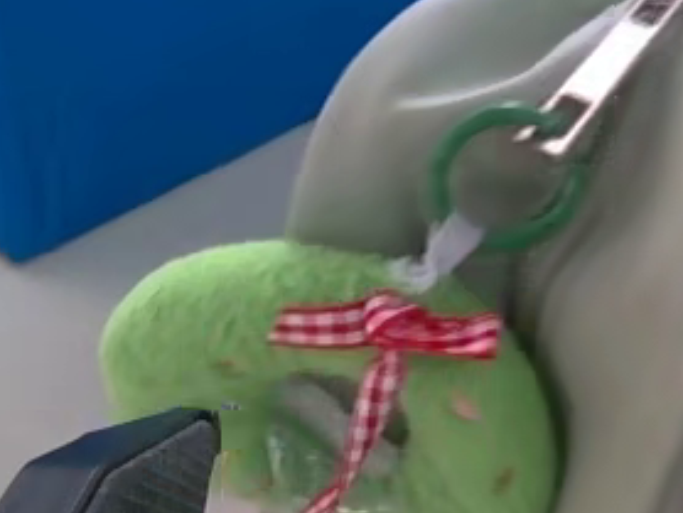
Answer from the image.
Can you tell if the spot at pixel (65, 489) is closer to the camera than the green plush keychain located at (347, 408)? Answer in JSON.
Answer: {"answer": true}
